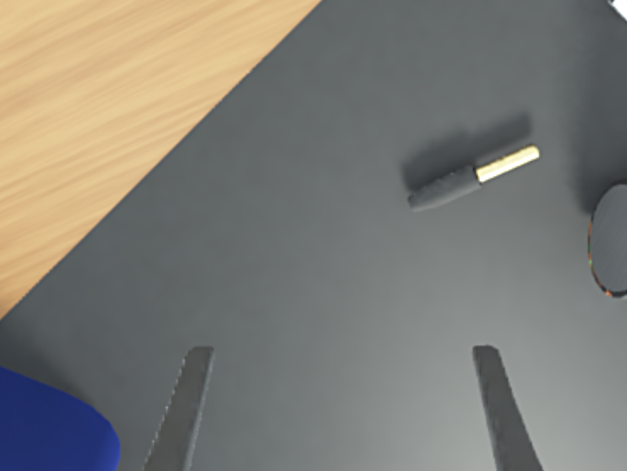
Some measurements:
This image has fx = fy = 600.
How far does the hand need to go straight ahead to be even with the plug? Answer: The plug lies ahead of the gripper tips, along the gripper axis, by 49 mm.
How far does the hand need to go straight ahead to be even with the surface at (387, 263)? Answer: The surface at (387, 263) lies ahead of the gripper tips, along the gripper axis, by 55 mm.
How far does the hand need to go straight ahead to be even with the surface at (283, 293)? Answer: The surface at (283, 293) lies ahead of the gripper tips, along the gripper axis, by 55 mm.
